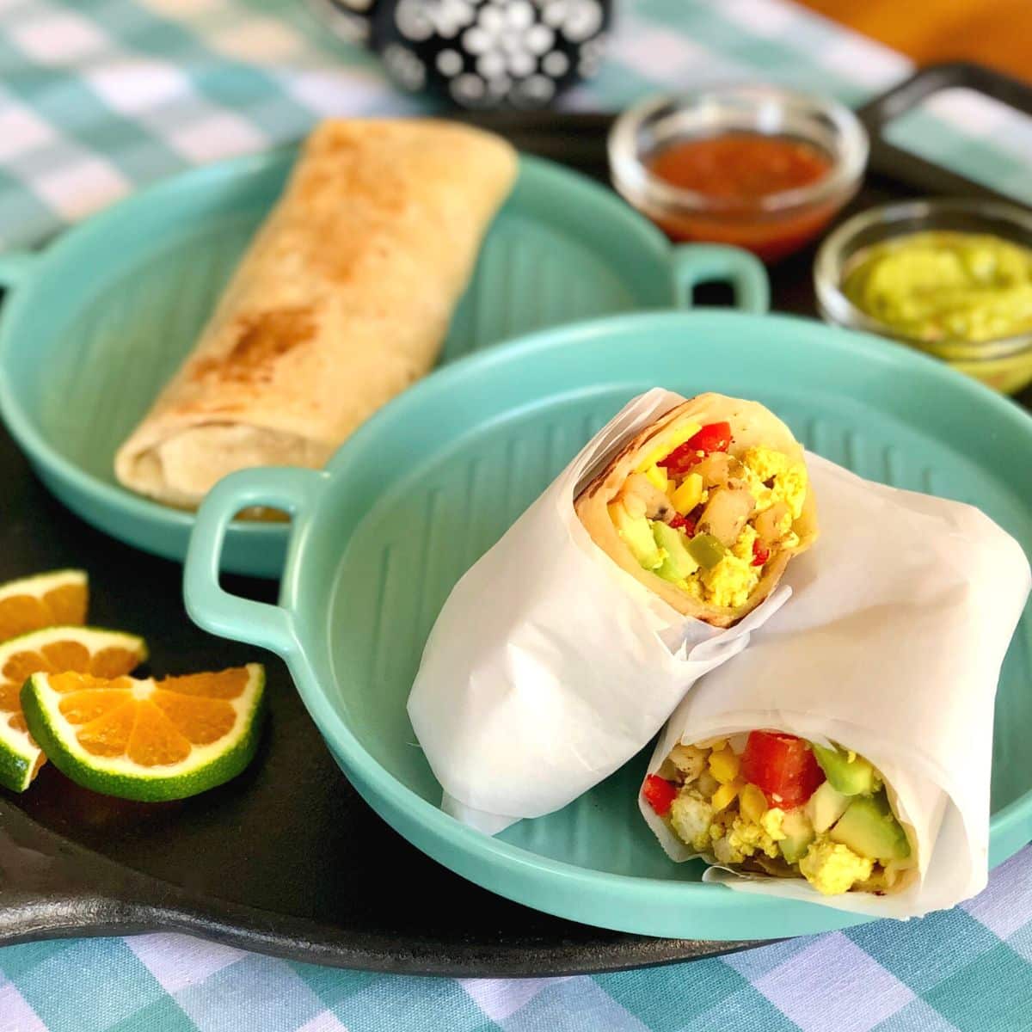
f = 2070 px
1. What distance is the toasted tortilla wrap at 325,303 from the camera at (centimeters)? Round it. Reply in plain English.
Around 61 cm.
2. Measure the straight-line distance from the diced tomato at 781,768 to the lime slice at 148,728. I need it in centimeters. Round it. Reply in plain English.
That's roughly 16 cm.
3. Can you tell me which is farther away, the diced tomato at 781,768 or the glass bowl of salsa at 739,164? Reply in plain English.
I think the glass bowl of salsa.
